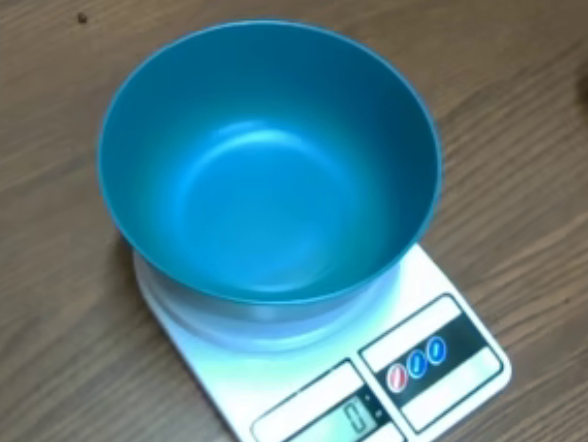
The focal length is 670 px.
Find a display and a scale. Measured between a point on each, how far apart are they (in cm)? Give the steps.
Display: at (339, 428), depth ~ 35.6 cm
Scale: at (339, 387), depth ~ 36.3 cm
Gap in the image plane ~ 2.1 cm
Depth gap = 36.3 - 35.6 = 0.7 cm
Distance = sqrt(gap in the image plane**2 + depth gap**2) = sqrt(2.1**2 + 0.7**2) = 2.2 cm
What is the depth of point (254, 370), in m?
0.360
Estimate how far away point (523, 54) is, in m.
0.504
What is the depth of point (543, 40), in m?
0.513
